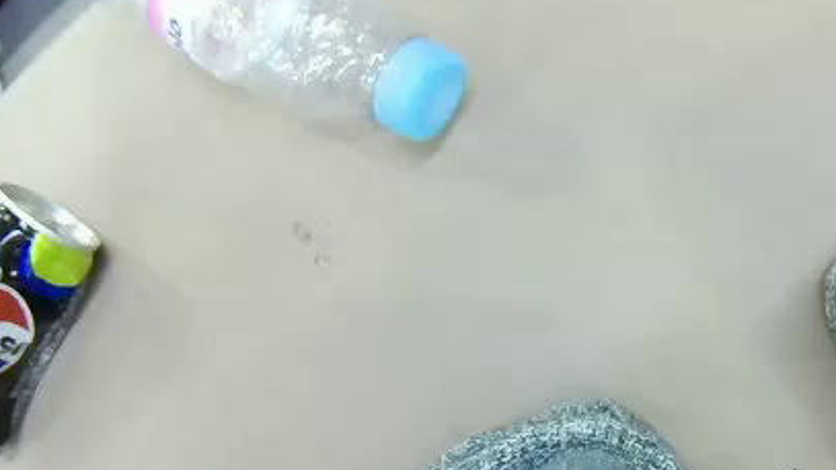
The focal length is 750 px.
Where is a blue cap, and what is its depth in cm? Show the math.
Pixel: (422, 79)
Opposite edges: (397, 132), (441, 46)
Apparent span = sqrt((441 - 397)^2 + (132 - 46)^2) = 97 px
Actual span: about 3.1 cm
Distance from the camera = focal length * actual span / apparent span = 750 * 3.1 / 97 = 24.0 cm
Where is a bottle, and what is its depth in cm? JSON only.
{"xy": [253, 3], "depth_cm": 22.8}
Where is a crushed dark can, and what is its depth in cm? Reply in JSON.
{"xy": [29, 249], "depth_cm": 23.3}
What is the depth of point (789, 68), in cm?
24.0
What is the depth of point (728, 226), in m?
0.238
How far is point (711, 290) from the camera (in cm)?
23.7
